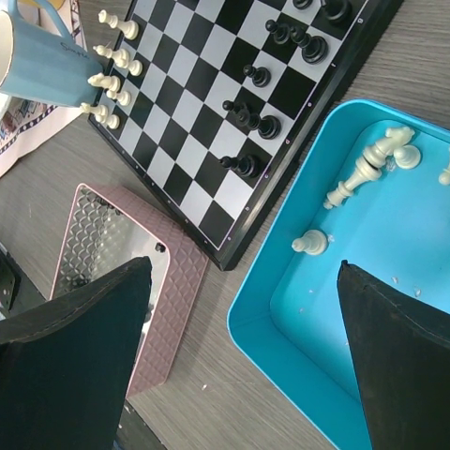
Which side of the white pawn near x=314, y=241, right or left from the camera's view, can a gripper come in from sideways with no risk of bumping the off-white chessman near x=128, y=27?
A) left
B) right
-> B
In a mirrored copy of this image, which would be further right, the white pawn near x=314, y=241 or the off-white chessman near x=128, y=27?
A) the white pawn
B) the off-white chessman
-> B
